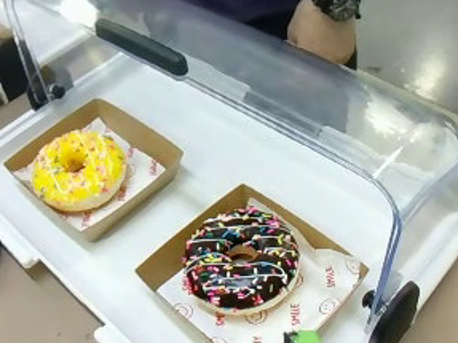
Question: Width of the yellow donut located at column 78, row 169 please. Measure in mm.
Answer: About 94 mm across.

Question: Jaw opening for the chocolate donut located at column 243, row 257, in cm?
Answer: 9.1 cm or so.

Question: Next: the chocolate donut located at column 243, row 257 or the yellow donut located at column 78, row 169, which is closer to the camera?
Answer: The chocolate donut, I think.

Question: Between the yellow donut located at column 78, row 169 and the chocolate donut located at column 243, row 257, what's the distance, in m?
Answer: Straight line: 0.201 m.

